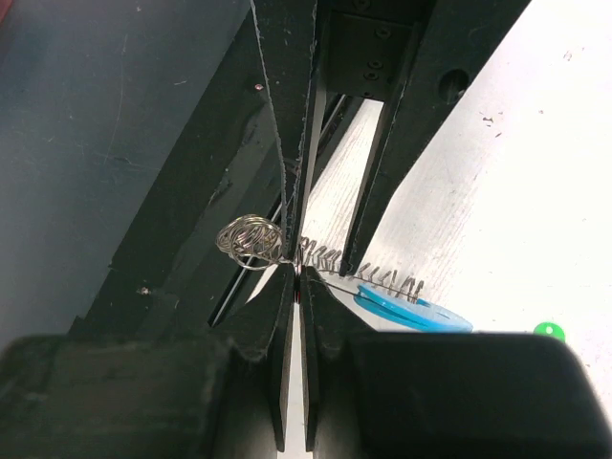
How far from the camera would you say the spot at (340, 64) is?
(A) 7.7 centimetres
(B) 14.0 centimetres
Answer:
B
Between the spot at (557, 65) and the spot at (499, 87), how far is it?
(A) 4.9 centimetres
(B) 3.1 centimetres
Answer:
A
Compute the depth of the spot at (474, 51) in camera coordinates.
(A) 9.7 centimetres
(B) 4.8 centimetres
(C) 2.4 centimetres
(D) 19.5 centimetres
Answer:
A
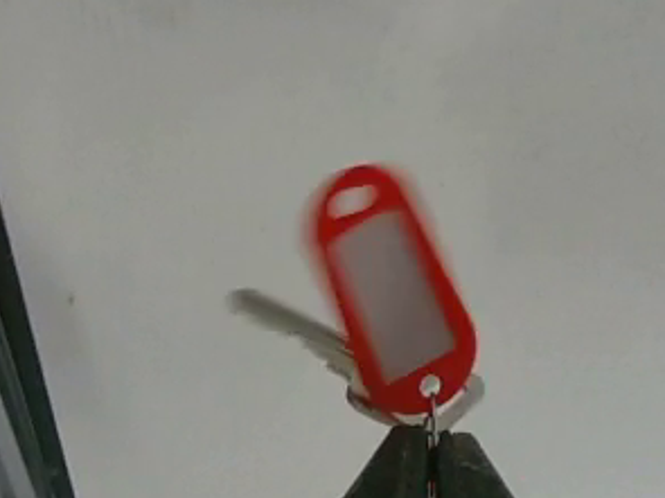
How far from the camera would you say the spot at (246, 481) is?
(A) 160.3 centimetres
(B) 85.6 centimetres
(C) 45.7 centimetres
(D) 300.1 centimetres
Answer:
C
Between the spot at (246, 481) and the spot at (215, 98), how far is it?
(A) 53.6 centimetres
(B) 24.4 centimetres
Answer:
B
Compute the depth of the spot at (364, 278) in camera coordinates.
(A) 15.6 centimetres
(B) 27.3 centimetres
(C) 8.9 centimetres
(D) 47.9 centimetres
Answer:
A
